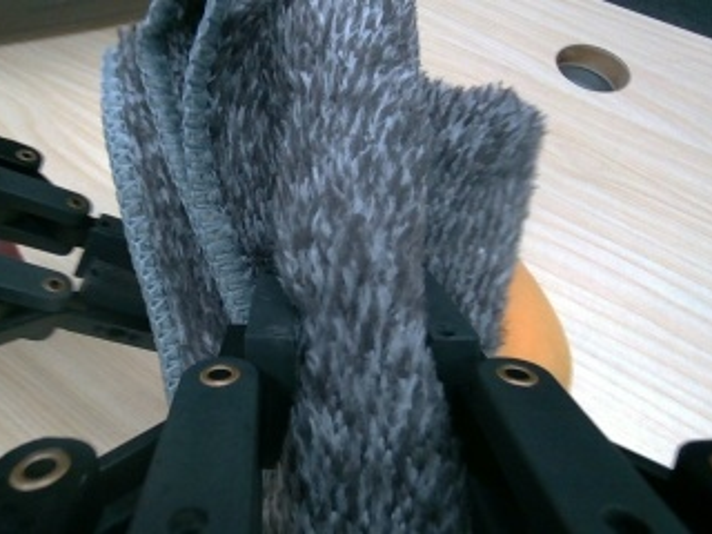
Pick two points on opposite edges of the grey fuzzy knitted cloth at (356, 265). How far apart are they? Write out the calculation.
Physical size ≈ 9.2 cm
Edge pixels: (136, 265), (512, 265)
Apparent size = 512 - 136 = 376 px
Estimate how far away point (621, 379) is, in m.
0.221
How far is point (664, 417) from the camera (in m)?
0.214
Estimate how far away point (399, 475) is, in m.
0.069
